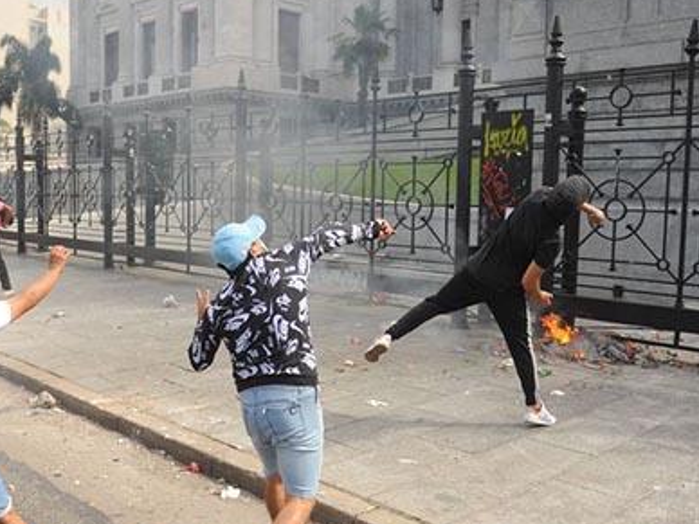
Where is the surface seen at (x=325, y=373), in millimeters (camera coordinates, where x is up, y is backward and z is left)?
(-955, -7261, 210)

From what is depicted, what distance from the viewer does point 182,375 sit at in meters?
7.17

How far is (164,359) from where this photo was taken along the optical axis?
783 centimetres

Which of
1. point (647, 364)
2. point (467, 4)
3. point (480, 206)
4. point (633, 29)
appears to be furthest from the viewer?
point (467, 4)

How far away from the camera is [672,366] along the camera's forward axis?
7.60 meters

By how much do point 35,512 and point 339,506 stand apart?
1.64 meters

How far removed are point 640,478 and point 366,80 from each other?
42.6m

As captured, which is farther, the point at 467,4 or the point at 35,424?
the point at 467,4

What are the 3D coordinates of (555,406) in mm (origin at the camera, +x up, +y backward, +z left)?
(-1051, -6265, -1500)

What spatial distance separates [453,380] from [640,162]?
5715 mm

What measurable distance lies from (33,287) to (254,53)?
48.0m

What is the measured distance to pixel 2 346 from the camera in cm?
840

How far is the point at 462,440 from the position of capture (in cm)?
545

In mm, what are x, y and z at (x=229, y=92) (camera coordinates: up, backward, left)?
(9400, -47071, 6664)

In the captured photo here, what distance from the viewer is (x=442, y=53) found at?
4604 cm

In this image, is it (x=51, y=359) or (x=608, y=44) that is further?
(x=608, y=44)

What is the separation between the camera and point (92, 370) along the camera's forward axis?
24.3ft

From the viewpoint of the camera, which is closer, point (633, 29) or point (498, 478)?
point (498, 478)

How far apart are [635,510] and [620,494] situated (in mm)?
213

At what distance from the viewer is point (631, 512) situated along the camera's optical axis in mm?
4294

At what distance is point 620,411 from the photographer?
20.1 feet

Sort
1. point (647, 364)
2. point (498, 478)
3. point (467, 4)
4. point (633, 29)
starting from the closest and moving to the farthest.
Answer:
1. point (498, 478)
2. point (647, 364)
3. point (633, 29)
4. point (467, 4)

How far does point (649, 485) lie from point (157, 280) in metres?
10.2
